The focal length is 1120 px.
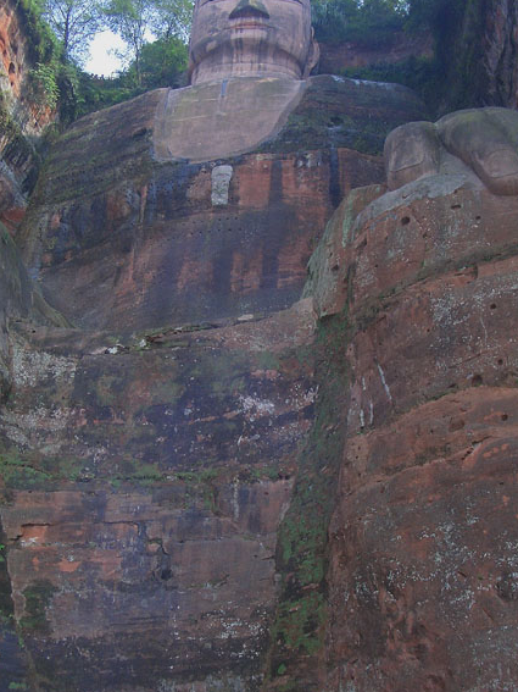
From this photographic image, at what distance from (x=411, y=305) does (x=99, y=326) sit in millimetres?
5503

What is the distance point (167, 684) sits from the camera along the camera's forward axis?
9102mm

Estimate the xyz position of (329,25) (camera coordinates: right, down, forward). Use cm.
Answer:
(151, -687, 2418)

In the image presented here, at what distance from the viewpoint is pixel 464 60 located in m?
17.0

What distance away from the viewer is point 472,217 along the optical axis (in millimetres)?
9939

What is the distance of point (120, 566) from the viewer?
9857 mm

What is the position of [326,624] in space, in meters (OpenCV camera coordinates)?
(0.54, 2.22, 8.94)

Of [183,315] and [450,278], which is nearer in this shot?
[450,278]

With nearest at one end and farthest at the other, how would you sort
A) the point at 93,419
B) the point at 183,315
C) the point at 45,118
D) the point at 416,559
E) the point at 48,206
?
the point at 416,559 < the point at 93,419 < the point at 183,315 < the point at 48,206 < the point at 45,118

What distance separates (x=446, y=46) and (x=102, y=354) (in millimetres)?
9898

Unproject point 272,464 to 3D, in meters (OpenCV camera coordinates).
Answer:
(0.13, 1.11, 10.46)

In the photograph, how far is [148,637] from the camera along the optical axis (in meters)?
9.39

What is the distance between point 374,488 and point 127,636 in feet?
8.15

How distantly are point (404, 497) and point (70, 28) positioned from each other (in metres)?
21.0

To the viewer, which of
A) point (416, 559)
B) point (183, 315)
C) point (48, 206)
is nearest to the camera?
point (416, 559)

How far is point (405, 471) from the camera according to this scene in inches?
343

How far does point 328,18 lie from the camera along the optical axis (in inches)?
959

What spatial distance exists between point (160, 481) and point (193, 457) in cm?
43

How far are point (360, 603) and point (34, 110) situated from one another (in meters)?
13.2

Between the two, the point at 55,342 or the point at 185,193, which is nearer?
the point at 55,342

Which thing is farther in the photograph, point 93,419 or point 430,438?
point 93,419

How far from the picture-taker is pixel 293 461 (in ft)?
34.1

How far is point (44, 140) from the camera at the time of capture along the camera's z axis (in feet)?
63.9
